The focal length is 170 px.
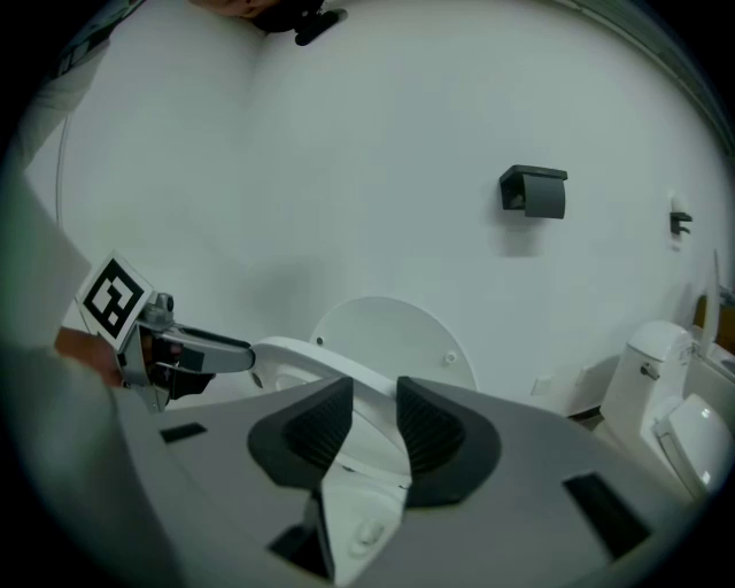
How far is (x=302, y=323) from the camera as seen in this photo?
2.288 feet

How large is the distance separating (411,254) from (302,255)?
399 millimetres

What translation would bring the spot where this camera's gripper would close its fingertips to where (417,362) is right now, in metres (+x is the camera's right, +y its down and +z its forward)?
(0.078, 0.061, 0.158)

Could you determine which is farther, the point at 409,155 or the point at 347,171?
the point at 347,171

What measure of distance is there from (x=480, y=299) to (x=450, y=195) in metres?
0.327

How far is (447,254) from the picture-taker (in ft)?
1.610

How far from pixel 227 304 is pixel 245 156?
0.693 meters

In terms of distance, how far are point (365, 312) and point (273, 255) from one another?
57.1 centimetres

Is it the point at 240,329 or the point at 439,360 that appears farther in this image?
the point at 240,329

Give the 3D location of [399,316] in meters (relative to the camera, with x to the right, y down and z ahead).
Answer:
(0.041, 0.040, 0.273)

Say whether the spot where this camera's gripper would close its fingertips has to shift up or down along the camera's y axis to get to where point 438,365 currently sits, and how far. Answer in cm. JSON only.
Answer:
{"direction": "down", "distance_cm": 6.2}

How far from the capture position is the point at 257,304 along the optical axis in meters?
0.736

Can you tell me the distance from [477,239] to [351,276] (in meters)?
0.414

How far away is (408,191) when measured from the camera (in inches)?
18.63

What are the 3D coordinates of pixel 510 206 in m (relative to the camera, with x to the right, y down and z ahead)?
(0.392, -0.246, 0.390)

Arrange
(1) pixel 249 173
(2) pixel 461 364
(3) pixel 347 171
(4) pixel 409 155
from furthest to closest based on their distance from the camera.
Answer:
1. (1) pixel 249 173
2. (3) pixel 347 171
3. (4) pixel 409 155
4. (2) pixel 461 364

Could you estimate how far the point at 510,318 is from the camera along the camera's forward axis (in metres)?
0.475

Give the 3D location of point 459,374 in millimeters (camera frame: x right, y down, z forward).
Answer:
(129, 125, 229)

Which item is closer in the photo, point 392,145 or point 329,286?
point 392,145

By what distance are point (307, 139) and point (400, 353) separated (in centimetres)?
76.3

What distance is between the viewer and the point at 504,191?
1.265 feet

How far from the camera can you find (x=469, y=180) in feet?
1.376

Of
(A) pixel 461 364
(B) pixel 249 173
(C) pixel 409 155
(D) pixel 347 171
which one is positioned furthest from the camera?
(B) pixel 249 173

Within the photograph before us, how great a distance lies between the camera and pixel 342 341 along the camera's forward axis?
12.64 inches

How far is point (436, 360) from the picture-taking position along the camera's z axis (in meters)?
0.249

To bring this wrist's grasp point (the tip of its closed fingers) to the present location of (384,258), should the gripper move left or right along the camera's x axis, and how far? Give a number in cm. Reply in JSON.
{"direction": "right", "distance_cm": 4.1}

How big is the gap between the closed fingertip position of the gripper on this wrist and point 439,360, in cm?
18.4
